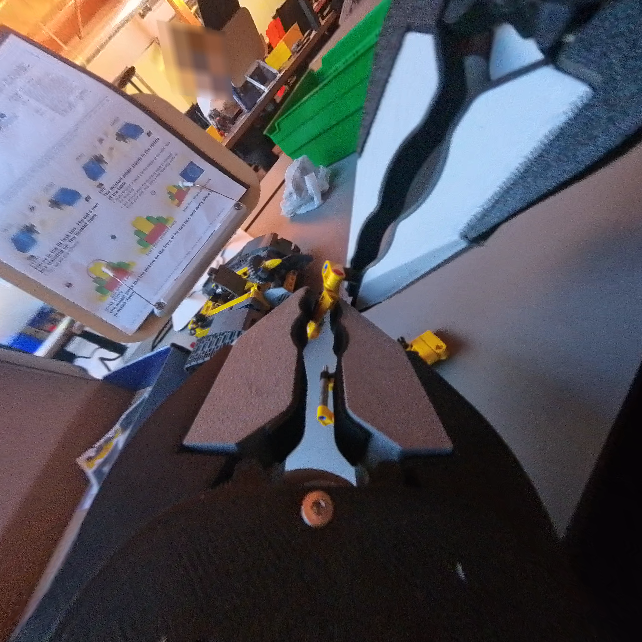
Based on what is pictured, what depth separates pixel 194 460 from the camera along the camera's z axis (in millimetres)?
62

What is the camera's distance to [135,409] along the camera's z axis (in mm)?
413

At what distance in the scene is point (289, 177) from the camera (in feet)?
1.457

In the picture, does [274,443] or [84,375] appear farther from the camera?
[84,375]

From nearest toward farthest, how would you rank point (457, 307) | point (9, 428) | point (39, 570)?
point (457, 307) → point (39, 570) → point (9, 428)

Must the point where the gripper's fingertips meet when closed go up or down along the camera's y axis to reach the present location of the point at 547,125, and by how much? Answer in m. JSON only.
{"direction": "up", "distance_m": 0.034}

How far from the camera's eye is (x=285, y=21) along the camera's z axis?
3.326 m

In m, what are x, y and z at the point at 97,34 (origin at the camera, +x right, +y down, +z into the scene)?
(-3.648, -4.669, 4.396)

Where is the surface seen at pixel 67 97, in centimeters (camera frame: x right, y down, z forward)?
(-37.0, -32.6, 39.3)

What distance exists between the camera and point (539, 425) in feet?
0.424

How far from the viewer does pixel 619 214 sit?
156 mm

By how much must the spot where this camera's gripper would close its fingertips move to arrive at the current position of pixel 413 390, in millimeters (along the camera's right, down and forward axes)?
(27, 35, -73)

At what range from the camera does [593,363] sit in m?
0.129

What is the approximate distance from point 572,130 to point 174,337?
1.814 ft

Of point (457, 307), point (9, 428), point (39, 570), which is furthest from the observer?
point (9, 428)

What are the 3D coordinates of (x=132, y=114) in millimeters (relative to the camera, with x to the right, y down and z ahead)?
(-281, -308, 402)

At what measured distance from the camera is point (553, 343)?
14.3 centimetres

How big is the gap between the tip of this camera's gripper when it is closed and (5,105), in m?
0.590

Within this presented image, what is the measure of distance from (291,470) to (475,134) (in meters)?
0.215

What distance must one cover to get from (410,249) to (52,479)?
1.733 feet

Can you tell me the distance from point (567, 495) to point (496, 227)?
0.383 feet

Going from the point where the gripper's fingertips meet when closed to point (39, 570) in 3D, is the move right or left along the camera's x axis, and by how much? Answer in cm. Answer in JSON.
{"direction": "left", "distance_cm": 34.3}

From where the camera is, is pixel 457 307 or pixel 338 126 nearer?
pixel 457 307

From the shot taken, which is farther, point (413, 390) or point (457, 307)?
point (457, 307)

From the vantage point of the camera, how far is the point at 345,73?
0.341 meters

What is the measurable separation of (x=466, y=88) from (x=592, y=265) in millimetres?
126

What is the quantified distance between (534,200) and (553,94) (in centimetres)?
2.4
